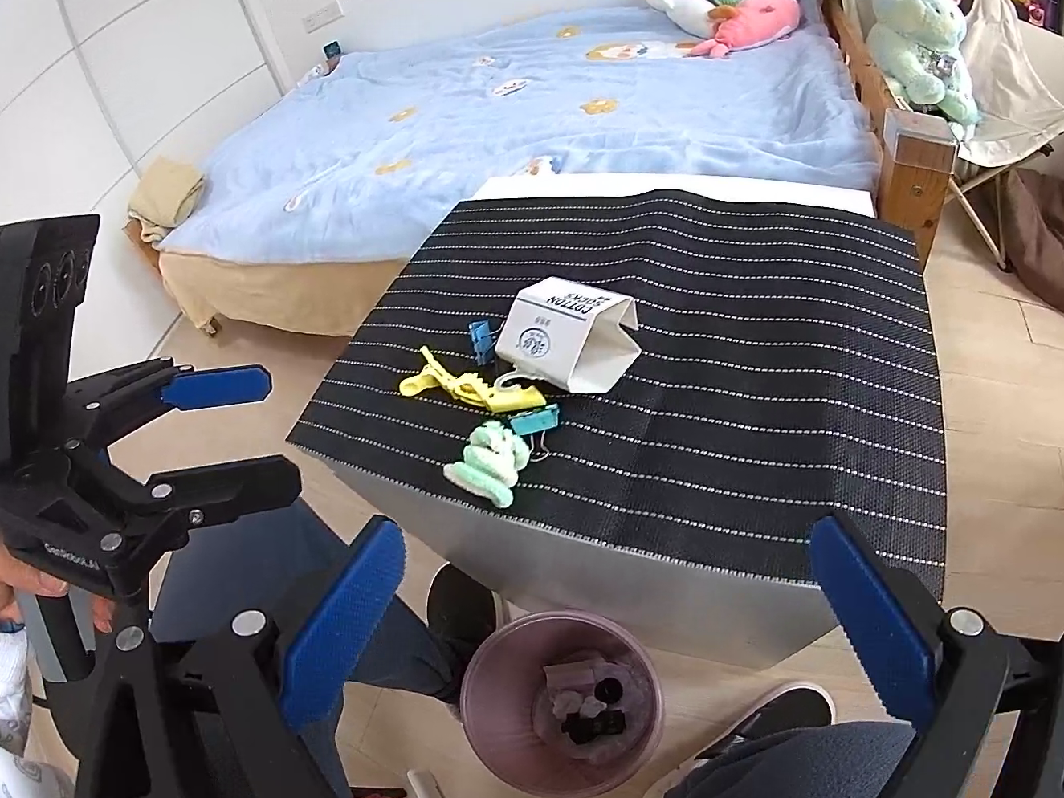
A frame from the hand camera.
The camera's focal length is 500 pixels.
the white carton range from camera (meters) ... 0.26
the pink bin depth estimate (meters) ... 0.50
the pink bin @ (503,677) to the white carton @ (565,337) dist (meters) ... 0.46
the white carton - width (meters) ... 0.08
